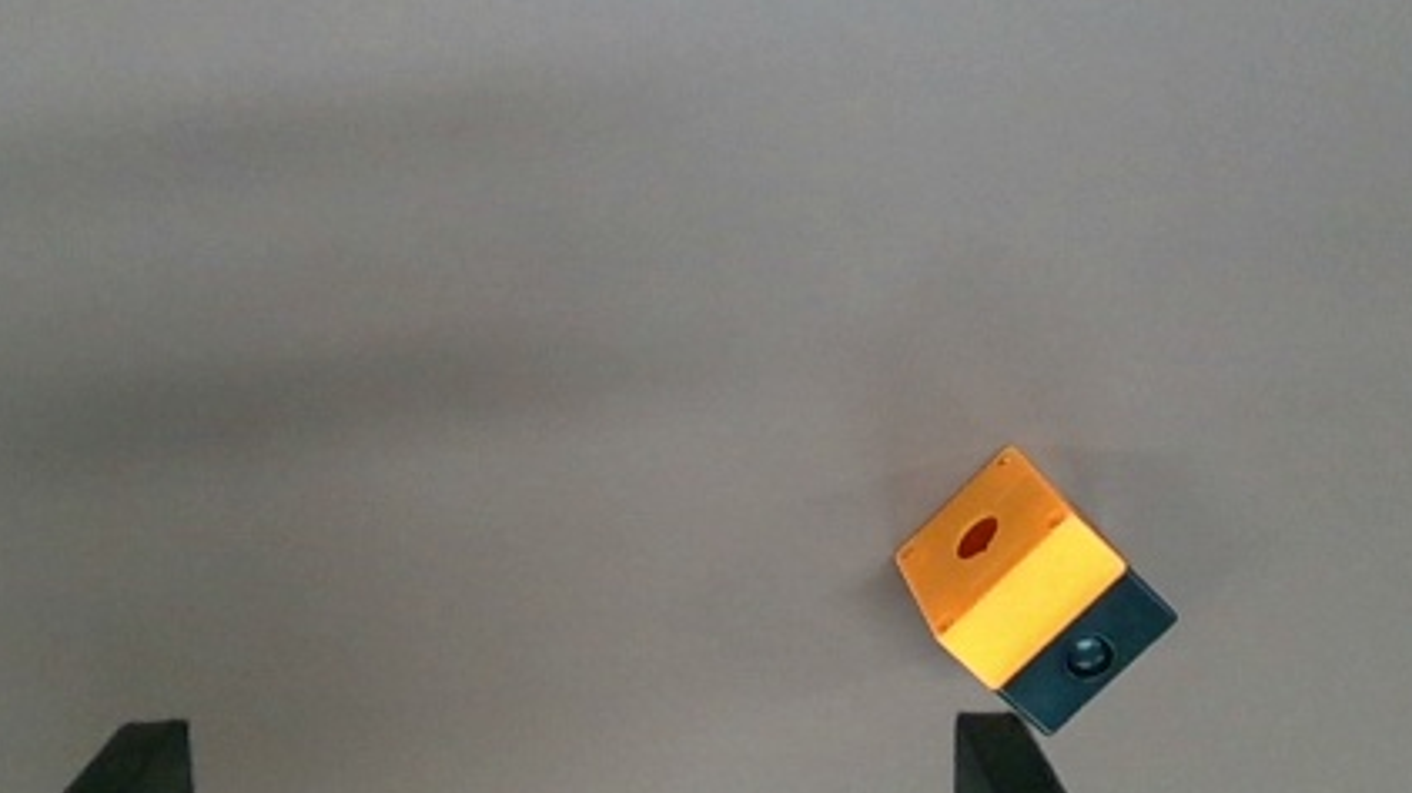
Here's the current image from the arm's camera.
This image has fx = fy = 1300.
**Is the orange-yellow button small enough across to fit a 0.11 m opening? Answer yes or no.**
yes

